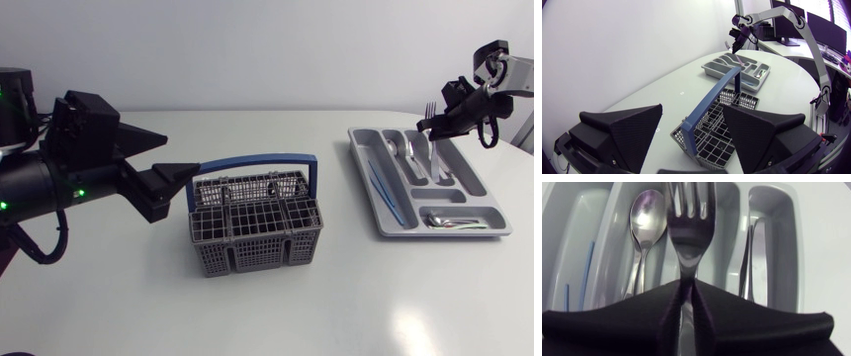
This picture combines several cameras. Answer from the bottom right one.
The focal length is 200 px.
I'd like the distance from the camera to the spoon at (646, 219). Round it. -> ~21 cm
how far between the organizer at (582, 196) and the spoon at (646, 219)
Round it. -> ~10 cm
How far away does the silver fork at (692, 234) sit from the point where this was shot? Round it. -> ~9 cm
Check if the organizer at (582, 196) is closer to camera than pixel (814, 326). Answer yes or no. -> no
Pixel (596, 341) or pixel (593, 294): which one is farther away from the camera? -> pixel (593, 294)
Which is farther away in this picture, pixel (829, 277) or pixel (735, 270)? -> pixel (829, 277)
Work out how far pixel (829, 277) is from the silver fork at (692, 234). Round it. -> ~26 cm
